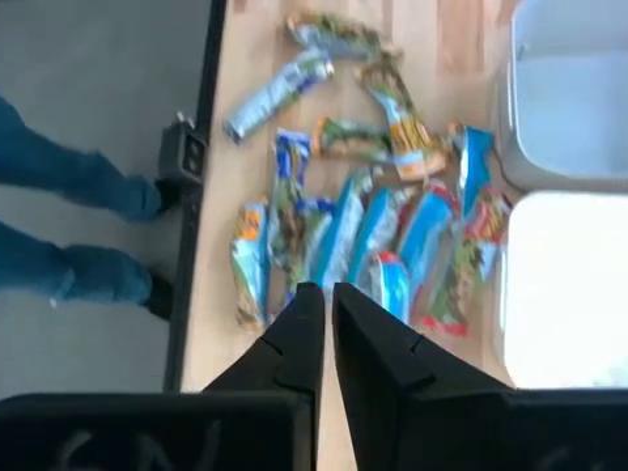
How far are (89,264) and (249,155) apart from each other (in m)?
0.841

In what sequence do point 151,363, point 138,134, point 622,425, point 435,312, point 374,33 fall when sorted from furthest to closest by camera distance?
point 138,134, point 151,363, point 374,33, point 435,312, point 622,425

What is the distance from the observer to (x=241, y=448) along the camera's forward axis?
0.036m

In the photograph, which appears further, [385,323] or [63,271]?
[63,271]

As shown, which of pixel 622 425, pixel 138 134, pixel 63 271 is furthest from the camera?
pixel 138 134

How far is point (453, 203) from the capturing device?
37.2 cm

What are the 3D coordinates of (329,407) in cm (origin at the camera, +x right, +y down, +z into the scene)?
(1.3, 15.2, 37.9)

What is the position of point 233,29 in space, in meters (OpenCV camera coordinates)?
(-0.090, -0.230, 0.470)

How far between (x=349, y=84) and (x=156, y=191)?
1057mm

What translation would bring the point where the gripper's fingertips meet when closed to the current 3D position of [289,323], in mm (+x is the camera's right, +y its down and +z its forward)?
(-10, -1, -30)

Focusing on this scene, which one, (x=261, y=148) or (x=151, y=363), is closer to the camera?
(x=261, y=148)

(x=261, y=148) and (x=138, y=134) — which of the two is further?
(x=138, y=134)

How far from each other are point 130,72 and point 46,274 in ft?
2.890

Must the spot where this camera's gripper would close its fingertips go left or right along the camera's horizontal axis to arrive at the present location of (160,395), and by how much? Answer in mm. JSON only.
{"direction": "left", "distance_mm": 19}

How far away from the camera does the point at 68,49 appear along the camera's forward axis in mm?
1577

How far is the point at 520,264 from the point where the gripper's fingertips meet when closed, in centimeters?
23.3

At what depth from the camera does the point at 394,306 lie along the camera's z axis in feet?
1.155

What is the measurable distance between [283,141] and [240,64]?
0.122 metres

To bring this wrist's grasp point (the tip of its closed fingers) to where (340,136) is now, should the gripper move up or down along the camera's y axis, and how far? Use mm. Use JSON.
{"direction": "up", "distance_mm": 110}

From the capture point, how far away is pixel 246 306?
0.385 metres

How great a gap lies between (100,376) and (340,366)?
4.841 feet

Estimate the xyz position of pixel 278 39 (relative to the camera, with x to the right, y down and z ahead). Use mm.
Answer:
(-39, -211, 456)

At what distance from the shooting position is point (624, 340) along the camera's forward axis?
33.7cm

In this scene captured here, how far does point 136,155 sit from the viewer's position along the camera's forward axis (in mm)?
1434

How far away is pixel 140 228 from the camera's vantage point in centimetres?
138.0

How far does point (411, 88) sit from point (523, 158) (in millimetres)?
150

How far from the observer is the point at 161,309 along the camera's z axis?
1.272 meters
